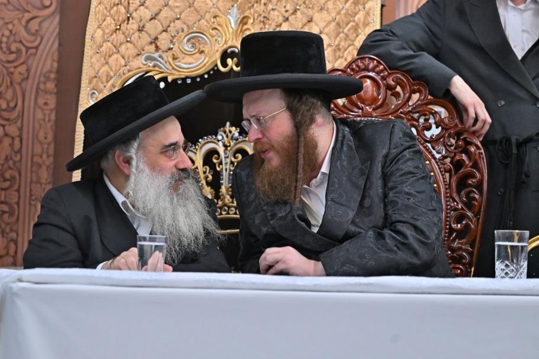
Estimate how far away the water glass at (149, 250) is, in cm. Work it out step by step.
Edge pixels: (141, 235), (141, 270)
Actual size ≈ 8.0 cm
Size in pixels = 270 − 235 = 35 px
Focal length ≈ 2010 px
Distance = focal length × actual size ÷ size in pixels = 2010 × 8.0 ÷ 35 = 459.4 cm
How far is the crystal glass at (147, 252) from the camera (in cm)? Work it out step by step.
Edge pixels: (141, 235), (141, 270)
Actual size ≈ 8.0 cm
Size in pixels = 270 − 235 = 35 px
Distance = focal length × actual size ÷ size in pixels = 2010 × 8.0 ÷ 35 = 459.4 cm
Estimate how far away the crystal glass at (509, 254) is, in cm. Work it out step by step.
Edge pixels: (511, 230), (511, 278)
Actual size ≈ 10.7 cm
Size in pixels = 278 − 230 = 48 px
Distance = focal length × actual size ÷ size in pixels = 2010 × 10.7 ÷ 48 = 448.1 cm
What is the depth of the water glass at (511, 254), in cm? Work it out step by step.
Edge pixels: (511, 230), (511, 278)
Actual size ≈ 10.7 cm
Size in pixels = 278 − 230 = 48 px
Distance = focal length × actual size ÷ size in pixels = 2010 × 10.7 ÷ 48 = 448.1 cm
